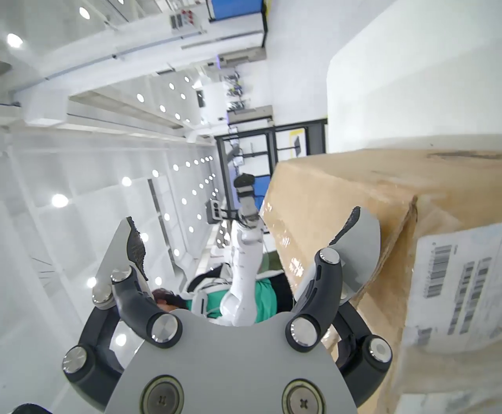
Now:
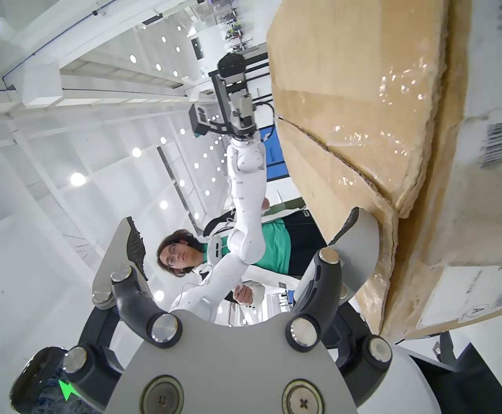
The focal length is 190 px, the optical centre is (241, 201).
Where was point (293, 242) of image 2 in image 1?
[278, 300]
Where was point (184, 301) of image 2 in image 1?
hidden
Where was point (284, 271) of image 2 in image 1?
hidden
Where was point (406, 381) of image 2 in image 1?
out of view
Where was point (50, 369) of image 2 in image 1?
out of view
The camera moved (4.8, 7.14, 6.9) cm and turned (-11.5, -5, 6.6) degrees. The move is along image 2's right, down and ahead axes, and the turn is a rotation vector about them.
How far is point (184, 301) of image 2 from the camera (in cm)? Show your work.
Match in image 1: hidden, so can't triangulate
Estimated depth ≈ 57.5 cm
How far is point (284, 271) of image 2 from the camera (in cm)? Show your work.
Match in image 1: hidden, so can't triangulate
Estimated depth ≈ 90.4 cm
